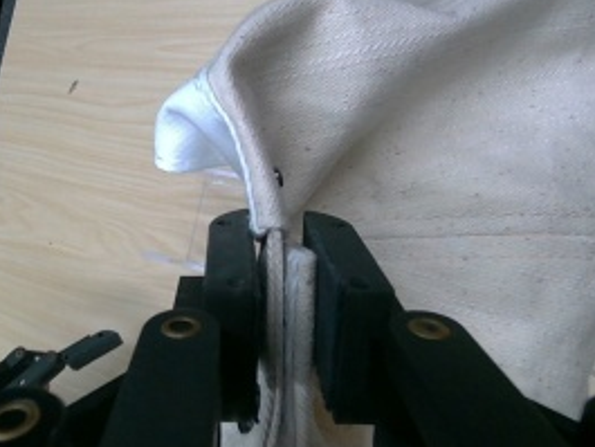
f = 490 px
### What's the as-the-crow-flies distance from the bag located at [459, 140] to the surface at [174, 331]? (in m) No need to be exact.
roughly 0.13 meters

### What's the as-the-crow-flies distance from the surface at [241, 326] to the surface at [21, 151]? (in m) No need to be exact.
roughly 0.47 meters

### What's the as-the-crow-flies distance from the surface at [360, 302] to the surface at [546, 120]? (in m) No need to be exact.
roughly 0.12 meters

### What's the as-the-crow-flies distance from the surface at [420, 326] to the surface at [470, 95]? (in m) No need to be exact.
roughly 0.11 meters

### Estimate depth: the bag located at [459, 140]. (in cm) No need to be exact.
roughly 17 centimeters

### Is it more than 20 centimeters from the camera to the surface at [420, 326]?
nope

